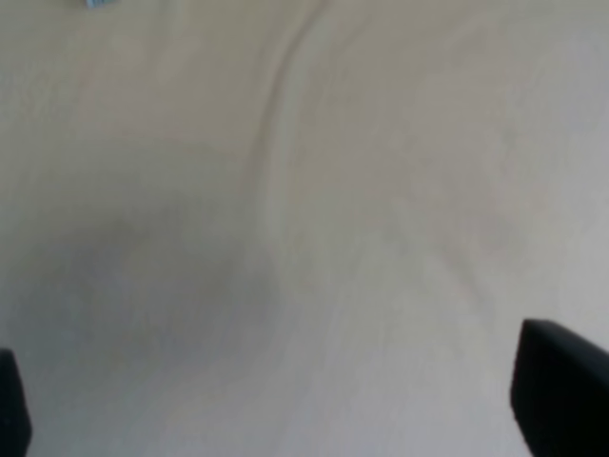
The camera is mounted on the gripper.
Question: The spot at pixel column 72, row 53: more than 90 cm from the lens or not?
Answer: No.

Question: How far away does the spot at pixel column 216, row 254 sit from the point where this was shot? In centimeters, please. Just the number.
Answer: 37.5

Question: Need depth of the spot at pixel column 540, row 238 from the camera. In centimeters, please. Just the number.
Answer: 38.9

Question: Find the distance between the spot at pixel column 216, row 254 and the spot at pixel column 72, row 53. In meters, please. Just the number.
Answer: 0.185

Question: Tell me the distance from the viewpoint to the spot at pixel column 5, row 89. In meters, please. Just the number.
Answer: 0.409

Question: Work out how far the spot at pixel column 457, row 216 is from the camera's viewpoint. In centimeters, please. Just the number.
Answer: 39.2

